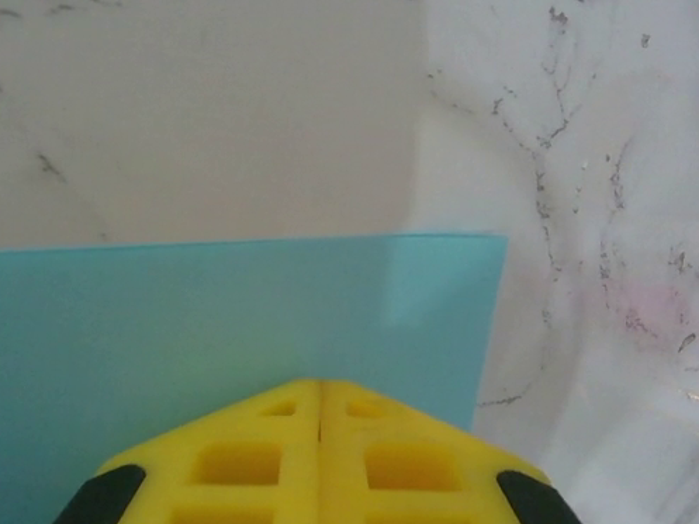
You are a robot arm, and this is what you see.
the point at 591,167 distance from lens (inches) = 5.3
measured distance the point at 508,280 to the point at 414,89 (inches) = 2.1
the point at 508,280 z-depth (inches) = 4.9
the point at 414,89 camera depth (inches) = 3.6
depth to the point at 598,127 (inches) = 5.2
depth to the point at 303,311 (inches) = 3.4
